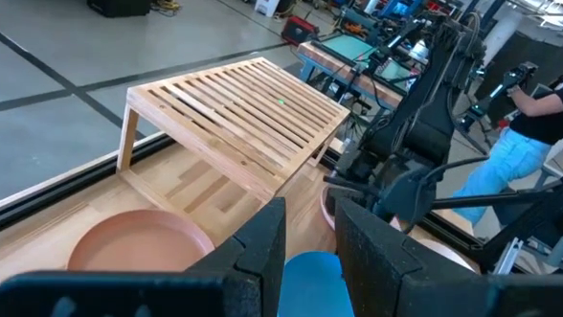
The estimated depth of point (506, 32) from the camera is 3.65 metres.
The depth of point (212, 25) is 4.05 metres.
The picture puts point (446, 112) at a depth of 0.47 metres.
